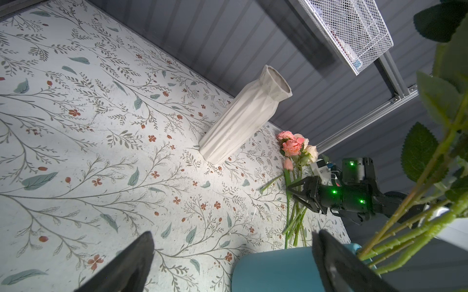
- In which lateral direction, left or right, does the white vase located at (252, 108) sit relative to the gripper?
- Hmm, right.
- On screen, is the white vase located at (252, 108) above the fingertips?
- Yes.
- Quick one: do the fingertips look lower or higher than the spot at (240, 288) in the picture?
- In the picture, the fingertips appear higher than the spot at (240, 288).
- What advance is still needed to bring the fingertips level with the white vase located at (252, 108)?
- 242 millimeters forward.
